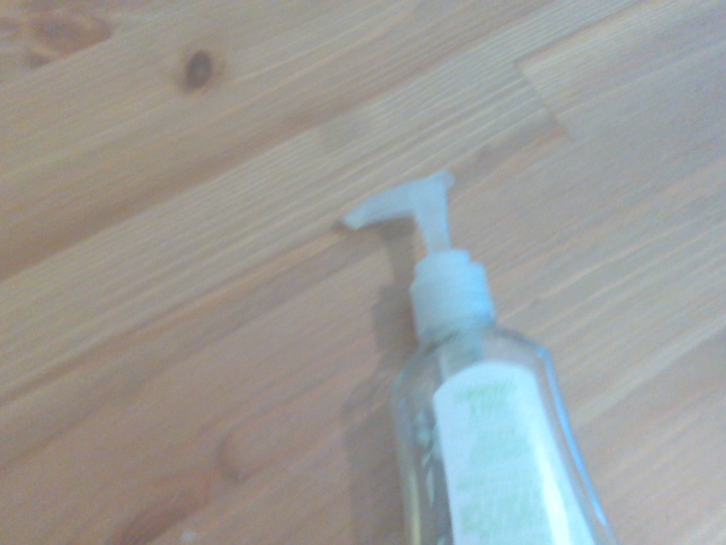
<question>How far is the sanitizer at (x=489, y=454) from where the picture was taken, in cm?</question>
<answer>The distance between the lens and the sanitizer at (x=489, y=454) is 18.6 cm.</answer>
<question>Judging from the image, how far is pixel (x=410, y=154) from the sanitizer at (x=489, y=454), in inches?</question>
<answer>The actual distance between pixel (x=410, y=154) and the sanitizer at (x=489, y=454) is close to 5.5 in.</answer>
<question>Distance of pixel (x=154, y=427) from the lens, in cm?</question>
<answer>Pixel (x=154, y=427) appears at a camera distance of 23.5 cm.</answer>
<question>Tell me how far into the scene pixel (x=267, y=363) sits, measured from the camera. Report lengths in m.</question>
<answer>In this image, the depth of pixel (x=267, y=363) is roughly 0.245 m.</answer>
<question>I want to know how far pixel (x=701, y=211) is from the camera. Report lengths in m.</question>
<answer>Pixel (x=701, y=211) sits 0.282 m from the camera.</answer>
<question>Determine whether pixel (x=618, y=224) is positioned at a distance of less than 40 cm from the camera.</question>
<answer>yes</answer>
